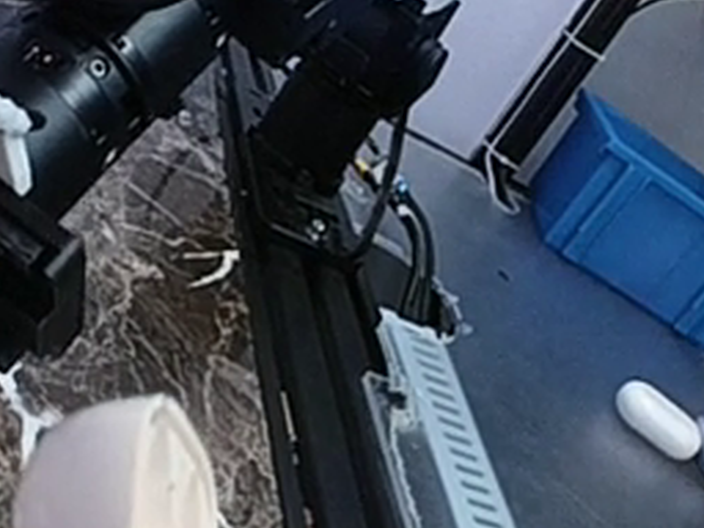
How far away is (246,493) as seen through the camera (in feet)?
1.112

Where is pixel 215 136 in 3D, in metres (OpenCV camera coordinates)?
(-0.086, -0.081, 0.591)

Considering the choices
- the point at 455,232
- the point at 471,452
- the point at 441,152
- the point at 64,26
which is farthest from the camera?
the point at 441,152

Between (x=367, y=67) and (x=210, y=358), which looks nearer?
(x=210, y=358)

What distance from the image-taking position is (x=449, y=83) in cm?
83.7

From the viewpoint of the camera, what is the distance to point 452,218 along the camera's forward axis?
0.719 metres

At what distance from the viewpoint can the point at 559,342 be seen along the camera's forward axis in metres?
0.638

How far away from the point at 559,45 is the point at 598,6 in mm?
50

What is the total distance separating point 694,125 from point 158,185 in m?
0.848

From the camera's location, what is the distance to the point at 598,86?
3.511 ft

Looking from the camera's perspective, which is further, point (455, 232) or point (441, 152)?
point (441, 152)

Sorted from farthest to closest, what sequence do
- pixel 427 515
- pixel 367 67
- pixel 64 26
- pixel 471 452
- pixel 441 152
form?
pixel 441 152, pixel 367 67, pixel 471 452, pixel 427 515, pixel 64 26

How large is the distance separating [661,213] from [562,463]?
35.2cm

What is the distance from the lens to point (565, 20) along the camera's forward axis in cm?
81.8

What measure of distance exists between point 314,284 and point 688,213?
41.6cm

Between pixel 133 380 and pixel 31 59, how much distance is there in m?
0.144

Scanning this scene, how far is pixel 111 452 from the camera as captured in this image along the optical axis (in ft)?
0.230

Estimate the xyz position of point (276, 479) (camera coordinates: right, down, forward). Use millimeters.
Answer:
(-29, 83, 357)

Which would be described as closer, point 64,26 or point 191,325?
point 64,26

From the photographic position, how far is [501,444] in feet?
1.558

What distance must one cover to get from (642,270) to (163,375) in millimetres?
552

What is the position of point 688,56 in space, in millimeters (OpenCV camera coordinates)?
(411, -250, 1081)

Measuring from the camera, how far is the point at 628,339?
73.6cm
